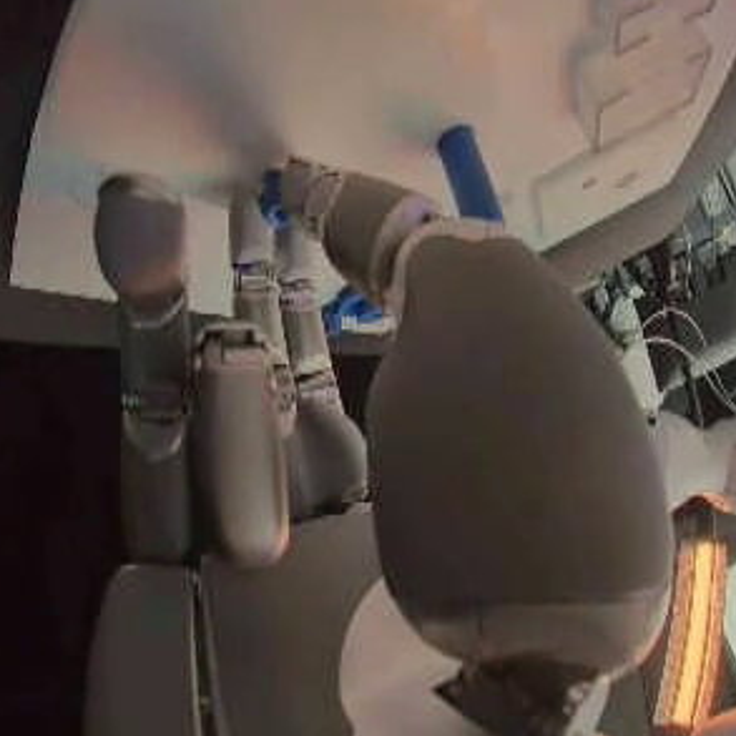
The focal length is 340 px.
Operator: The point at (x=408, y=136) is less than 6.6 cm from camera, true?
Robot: no
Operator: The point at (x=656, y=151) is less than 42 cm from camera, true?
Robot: yes
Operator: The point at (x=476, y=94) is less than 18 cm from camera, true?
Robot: yes
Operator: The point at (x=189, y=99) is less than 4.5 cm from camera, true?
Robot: no
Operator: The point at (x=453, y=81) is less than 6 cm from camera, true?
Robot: no
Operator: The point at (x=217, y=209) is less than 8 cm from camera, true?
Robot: no
